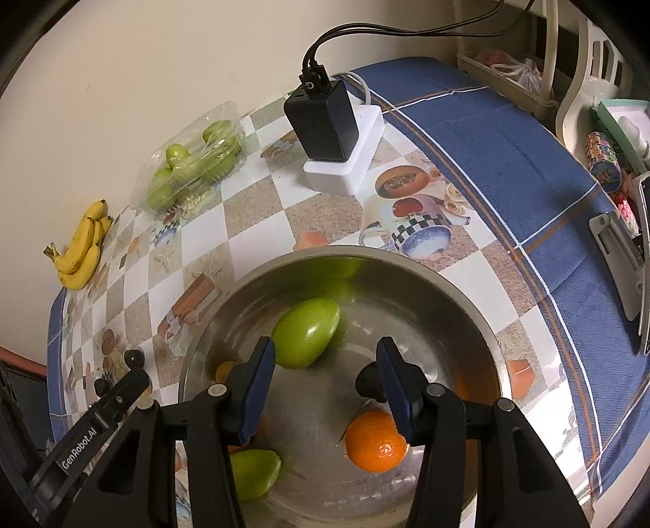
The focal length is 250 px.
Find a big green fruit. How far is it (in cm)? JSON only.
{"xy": [303, 332], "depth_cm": 15.4}
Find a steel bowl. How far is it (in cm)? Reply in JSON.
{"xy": [386, 294], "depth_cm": 16.5}
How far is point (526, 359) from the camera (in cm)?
12.6
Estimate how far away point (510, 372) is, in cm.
12.8
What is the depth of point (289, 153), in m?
0.263
